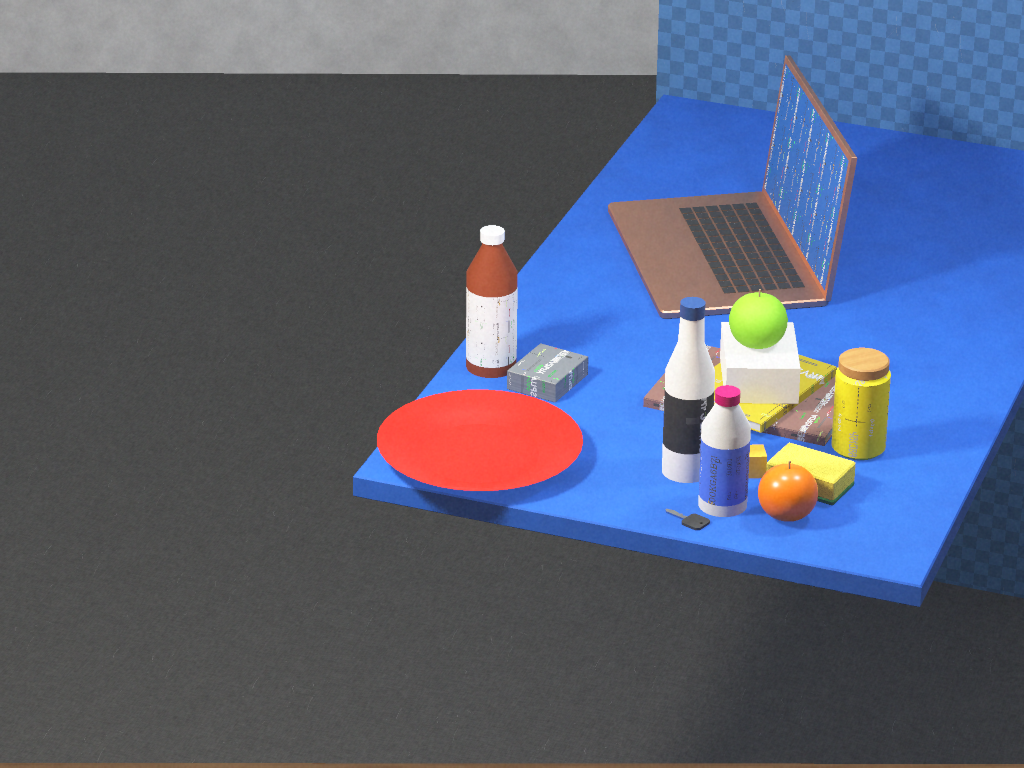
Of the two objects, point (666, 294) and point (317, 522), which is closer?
point (666, 294)

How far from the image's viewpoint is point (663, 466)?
14.183 feet

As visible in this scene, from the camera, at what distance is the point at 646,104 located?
7.135 metres

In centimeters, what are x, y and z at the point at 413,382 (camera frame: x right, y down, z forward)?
(-16.9, -0.3, 610.0)

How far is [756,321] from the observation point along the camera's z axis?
14.472ft

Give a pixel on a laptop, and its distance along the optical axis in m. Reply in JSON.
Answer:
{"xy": [753, 227], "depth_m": 4.902}

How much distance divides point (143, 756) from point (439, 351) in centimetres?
130.9

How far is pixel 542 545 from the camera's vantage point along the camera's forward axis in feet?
18.473

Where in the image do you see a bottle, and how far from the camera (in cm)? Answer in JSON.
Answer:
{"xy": [491, 308], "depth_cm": 449.1}

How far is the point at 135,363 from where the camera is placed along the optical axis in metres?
6.150

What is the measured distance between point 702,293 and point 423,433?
524 millimetres

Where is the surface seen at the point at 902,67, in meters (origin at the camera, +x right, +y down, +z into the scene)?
(0.569, -0.461, 5.172)

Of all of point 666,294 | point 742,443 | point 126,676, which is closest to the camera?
point 742,443

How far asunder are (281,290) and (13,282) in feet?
1.594

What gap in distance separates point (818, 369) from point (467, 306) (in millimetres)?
453

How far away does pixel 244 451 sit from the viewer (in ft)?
19.306

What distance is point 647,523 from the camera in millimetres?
4225

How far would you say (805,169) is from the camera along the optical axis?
4.812 meters

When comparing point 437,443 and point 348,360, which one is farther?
point 348,360
